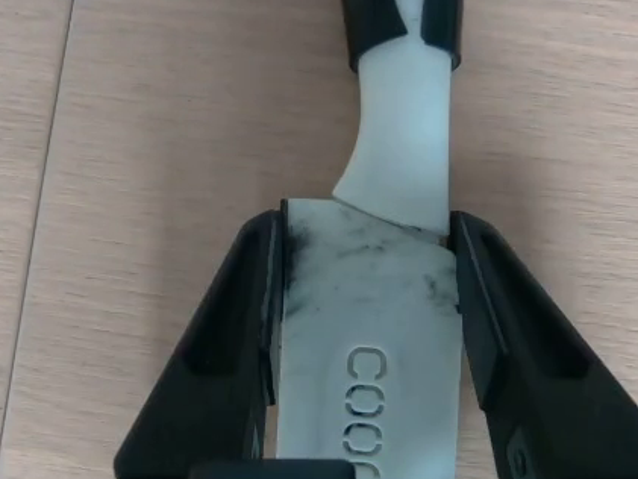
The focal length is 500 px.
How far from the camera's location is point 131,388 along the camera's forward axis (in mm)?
132

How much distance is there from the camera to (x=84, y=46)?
147mm

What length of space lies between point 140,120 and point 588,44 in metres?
0.134

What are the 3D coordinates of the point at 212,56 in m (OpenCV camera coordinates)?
(-0.031, -0.054, 0.146)

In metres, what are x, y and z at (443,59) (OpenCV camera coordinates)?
(0.032, -0.046, 0.126)

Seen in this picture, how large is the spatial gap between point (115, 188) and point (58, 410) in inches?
2.43

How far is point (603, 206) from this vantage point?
13.7cm

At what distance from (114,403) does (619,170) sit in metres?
0.154

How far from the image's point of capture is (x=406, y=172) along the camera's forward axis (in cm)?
12.3

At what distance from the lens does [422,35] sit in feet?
0.411

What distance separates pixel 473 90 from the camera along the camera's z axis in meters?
0.142

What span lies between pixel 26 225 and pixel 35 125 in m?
0.029

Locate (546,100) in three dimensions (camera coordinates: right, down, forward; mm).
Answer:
(66, -40, 141)

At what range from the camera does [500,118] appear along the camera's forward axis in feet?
0.461

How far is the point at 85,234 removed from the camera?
139mm

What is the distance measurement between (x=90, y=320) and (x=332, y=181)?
7.7 cm

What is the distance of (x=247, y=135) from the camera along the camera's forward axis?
0.466 ft

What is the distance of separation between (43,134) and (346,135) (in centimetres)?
8.7
